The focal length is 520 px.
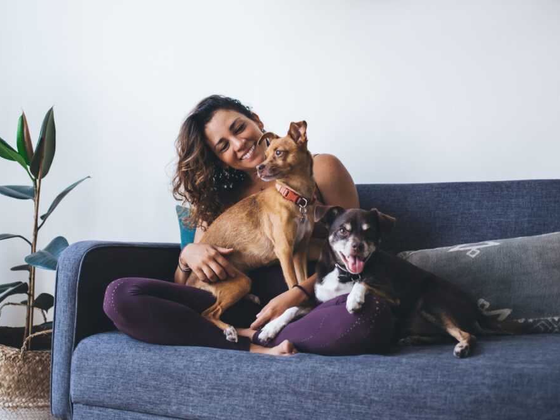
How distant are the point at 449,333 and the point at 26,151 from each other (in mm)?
2224

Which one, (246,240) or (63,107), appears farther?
(63,107)

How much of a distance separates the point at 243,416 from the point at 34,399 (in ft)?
4.35

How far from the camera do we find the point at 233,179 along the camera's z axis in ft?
8.81

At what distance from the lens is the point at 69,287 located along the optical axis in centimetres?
189

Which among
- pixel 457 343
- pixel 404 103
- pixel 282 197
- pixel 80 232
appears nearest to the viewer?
pixel 457 343

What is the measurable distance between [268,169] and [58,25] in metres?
2.20

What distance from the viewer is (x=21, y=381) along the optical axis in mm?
2301

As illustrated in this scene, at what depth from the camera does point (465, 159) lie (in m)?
2.59

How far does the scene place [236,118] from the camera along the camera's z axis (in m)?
2.42

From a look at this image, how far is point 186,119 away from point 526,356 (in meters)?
1.75

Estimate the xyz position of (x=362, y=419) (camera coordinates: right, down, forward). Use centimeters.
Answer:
(21, 54, 136)

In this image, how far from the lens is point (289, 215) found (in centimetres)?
212

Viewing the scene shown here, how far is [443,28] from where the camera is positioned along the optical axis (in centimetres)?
260

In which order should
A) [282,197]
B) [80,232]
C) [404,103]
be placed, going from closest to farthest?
[282,197]
[404,103]
[80,232]

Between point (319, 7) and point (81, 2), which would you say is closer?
point (319, 7)

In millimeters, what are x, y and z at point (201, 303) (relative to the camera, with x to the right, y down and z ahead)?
(-299, 354, 1990)

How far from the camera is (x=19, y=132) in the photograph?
2.66 m

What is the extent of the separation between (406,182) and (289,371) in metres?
1.51

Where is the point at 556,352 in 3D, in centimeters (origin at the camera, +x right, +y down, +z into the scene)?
(75, 39, 143)

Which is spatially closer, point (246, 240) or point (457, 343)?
point (457, 343)

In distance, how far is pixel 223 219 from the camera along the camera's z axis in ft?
7.69

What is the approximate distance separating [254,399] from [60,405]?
31.5 inches
